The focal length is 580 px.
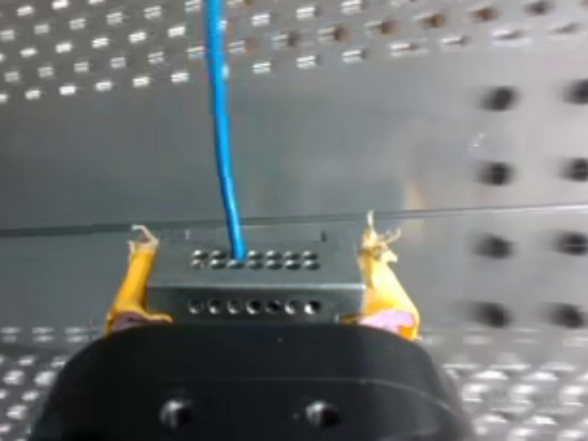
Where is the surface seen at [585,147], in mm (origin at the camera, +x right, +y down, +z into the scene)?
(115, -29, 240)

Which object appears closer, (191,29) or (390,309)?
(390,309)

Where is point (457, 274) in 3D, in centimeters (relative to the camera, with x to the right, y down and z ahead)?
(7.1, 2.3, 25.6)

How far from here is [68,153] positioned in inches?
11.26

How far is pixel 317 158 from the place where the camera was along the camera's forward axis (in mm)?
262

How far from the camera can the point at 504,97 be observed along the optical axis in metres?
0.24

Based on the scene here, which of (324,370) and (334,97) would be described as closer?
(324,370)

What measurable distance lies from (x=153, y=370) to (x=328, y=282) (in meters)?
0.04

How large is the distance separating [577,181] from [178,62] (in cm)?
18.0

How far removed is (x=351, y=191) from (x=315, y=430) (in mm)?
197

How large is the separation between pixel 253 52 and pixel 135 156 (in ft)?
0.25

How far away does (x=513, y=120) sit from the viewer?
244 mm

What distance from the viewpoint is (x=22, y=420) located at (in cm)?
31.0

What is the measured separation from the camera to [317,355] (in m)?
0.08

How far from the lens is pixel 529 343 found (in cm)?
25.4

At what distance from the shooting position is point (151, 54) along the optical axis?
27.1 centimetres

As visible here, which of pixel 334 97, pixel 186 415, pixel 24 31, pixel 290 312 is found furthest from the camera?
pixel 24 31

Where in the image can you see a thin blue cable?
(220, 116)
